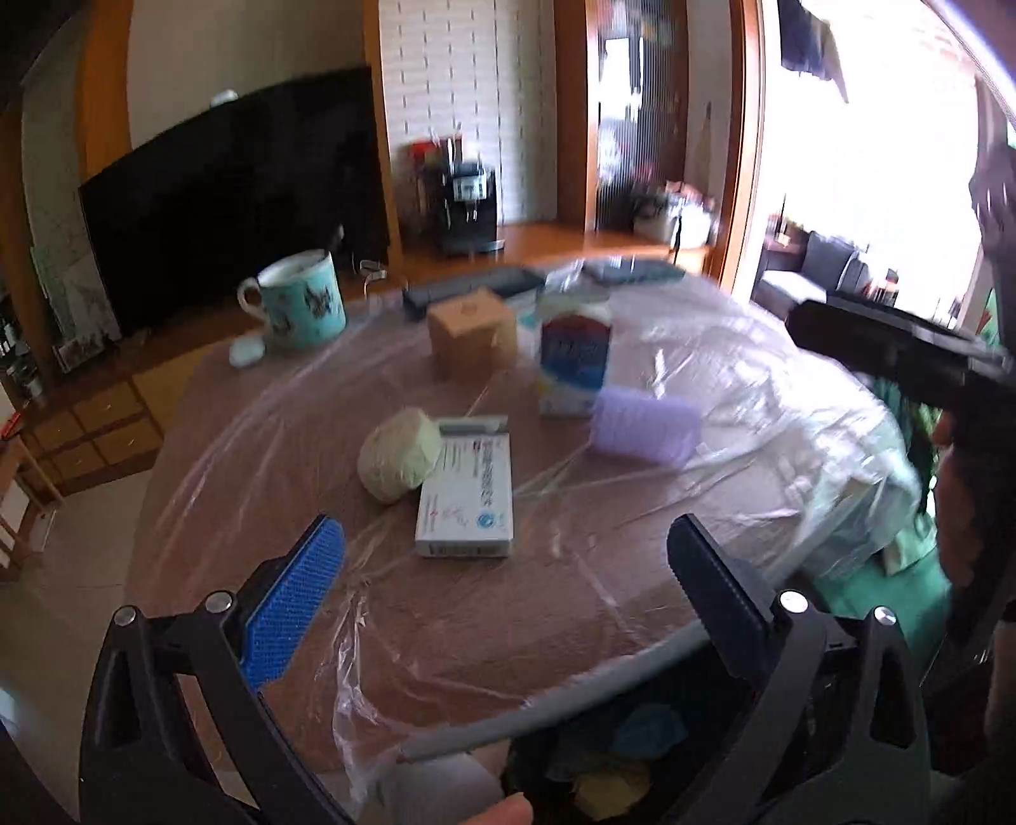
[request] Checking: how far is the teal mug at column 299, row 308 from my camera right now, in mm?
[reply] About 326 millimeters.
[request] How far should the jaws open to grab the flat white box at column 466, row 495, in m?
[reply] About 0.049 meters.
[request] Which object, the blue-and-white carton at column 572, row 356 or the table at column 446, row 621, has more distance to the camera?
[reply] The blue-and-white carton.
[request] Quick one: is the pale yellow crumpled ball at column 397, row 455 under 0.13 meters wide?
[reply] Yes.
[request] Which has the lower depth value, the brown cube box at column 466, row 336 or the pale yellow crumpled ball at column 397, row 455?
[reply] The pale yellow crumpled ball.
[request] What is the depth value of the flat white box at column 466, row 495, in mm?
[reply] About 202 millimeters.
